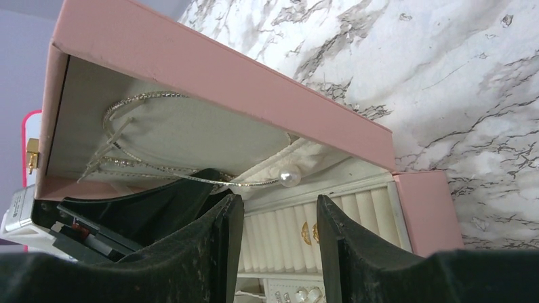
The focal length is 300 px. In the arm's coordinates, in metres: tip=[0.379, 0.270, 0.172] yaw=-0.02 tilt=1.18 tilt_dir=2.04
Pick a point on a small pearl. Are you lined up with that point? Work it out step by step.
Small pearl: pixel (290, 173)
Going straight down, the gripper lands at: (365, 197)
Offset right in the image ≈ -0.028 m
Offset up in the image ≈ 0.016 m
Image right, in the arm's axes = (cos(yaw), sin(yaw)) = (cos(-0.02), sin(-0.02)) = (1.000, -0.020)
Image up, in the arm's axes = (-sin(yaw), cos(yaw)) = (0.020, 1.000)
Move = offset right × image right + offset up × image up = -0.028 × (1.000, -0.020) + 0.016 × (0.020, 1.000) = (-0.028, 0.017) m
Goal = tip + move = (0.379, 0.270) + (-0.028, 0.017) = (0.351, 0.287) m
Length of the move = √((-0.028)² + 0.017²) = 0.033 m
Lined up (within 0.02 m)? 0.033 ≥ 0.02, so no
